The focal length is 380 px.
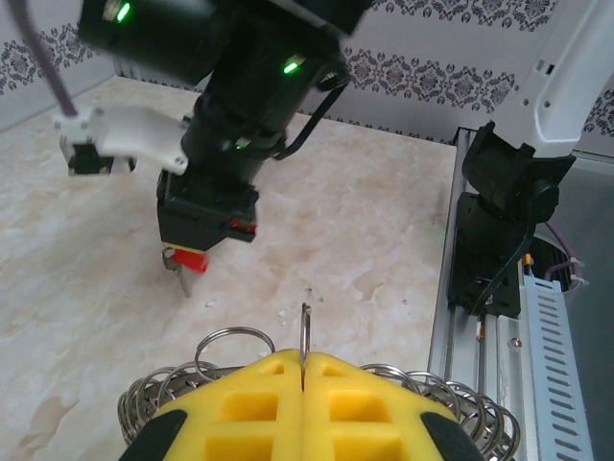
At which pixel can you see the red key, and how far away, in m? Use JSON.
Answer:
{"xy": [185, 259], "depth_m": 0.333}

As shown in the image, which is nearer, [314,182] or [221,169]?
[221,169]

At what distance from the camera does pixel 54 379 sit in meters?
0.317

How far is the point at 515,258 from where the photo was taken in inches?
15.58

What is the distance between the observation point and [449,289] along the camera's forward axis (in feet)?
1.317

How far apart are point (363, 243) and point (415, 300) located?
0.095m

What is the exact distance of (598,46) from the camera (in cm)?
27.6

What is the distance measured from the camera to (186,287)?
393mm

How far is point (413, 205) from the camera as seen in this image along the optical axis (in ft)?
1.683

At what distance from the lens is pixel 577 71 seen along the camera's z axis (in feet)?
0.940

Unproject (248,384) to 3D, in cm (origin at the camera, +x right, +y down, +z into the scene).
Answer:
(-1.0, 3.0, 7.4)

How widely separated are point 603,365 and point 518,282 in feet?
0.336

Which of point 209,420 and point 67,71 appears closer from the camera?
point 209,420

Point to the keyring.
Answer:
(230, 338)

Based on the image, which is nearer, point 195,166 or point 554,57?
point 195,166

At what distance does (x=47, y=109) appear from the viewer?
69.9cm

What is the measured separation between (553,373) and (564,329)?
5.8 cm

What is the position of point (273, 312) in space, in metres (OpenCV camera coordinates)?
(-0.027, 0.079, 0.377)

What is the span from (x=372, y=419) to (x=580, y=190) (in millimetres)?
633
